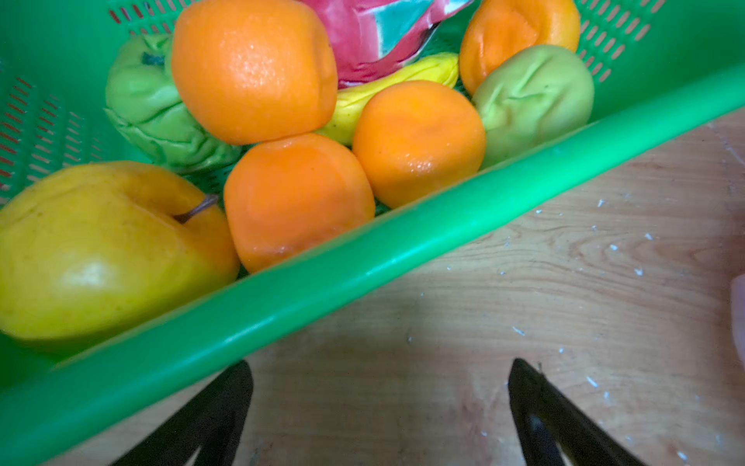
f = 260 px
(1) Would the hand remain short of the orange at [252, 55] following a 12 centimetres forward move along its axis?
Solution: no
(2) Is my end effector aligned on the orange at [252, 55] inside 5 centimetres?
Solution: no
